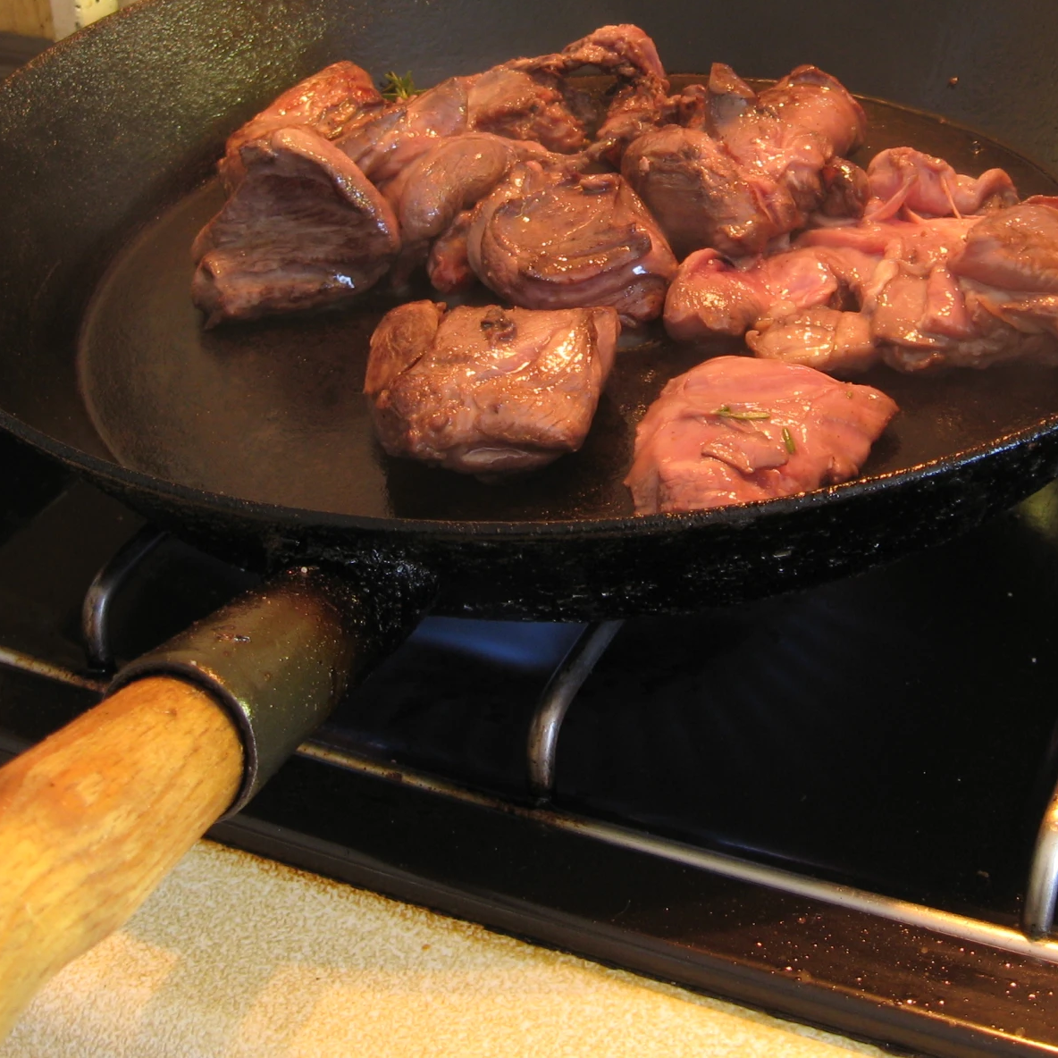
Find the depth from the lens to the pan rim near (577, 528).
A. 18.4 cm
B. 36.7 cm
B
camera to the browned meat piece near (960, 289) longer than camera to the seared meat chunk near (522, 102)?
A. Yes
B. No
B
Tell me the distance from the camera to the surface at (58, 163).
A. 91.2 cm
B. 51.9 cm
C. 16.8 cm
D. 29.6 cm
B
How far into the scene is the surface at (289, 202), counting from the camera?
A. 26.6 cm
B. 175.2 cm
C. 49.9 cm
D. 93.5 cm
C
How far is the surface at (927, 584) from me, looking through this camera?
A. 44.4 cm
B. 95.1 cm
A
